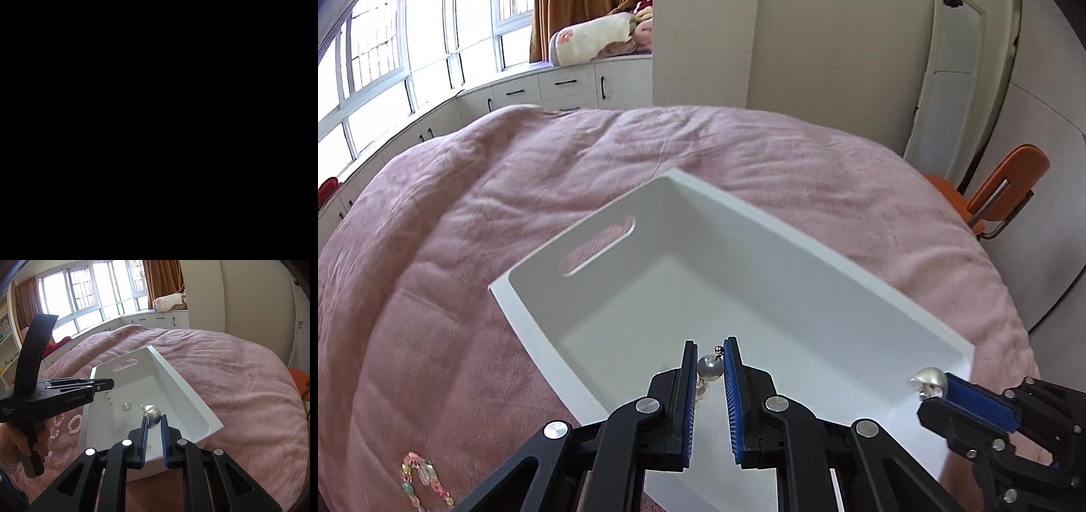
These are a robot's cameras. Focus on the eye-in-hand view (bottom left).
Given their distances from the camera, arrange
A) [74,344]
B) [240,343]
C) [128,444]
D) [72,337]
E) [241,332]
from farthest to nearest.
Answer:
[72,337] > [74,344] > [241,332] > [240,343] > [128,444]

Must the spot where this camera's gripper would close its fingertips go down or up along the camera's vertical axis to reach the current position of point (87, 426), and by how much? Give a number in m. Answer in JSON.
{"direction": "down", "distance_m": 0.021}

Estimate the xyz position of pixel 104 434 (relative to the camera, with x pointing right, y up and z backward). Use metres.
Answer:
(-0.100, -0.091, -0.209)

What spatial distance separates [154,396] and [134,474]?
207mm

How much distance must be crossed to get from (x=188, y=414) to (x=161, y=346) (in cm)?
41.8

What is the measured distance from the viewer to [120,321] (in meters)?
1.98

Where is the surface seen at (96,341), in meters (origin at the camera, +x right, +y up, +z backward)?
(-0.497, 0.405, -0.872)

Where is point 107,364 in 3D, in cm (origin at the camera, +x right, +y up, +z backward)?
(-13.6, 7.0, -31.9)

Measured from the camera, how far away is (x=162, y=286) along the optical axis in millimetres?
1516

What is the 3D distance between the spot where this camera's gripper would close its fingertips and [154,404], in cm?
16.3

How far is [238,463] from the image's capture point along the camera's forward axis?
0.14 metres

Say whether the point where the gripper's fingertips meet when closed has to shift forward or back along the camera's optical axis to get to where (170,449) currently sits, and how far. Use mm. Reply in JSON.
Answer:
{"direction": "back", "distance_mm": 56}

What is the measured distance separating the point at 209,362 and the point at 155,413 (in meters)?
0.32

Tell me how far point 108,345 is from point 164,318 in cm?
122.6

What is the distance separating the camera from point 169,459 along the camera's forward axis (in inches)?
2.57

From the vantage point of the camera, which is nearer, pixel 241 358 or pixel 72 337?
pixel 241 358

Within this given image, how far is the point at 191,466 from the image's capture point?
53 millimetres

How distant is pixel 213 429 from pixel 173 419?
137mm

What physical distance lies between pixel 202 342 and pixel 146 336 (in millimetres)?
340

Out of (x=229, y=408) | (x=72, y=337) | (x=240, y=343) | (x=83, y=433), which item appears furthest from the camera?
(x=72, y=337)

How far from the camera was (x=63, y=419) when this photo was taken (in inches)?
11.72

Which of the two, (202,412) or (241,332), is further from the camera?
(241,332)

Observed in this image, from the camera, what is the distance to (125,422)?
0.27 m

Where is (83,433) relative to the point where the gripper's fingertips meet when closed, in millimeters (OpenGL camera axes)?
(-108, -30, -15)

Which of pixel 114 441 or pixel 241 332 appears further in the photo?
pixel 241 332

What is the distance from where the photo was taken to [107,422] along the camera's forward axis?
0.829 ft

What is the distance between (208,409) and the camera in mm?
136
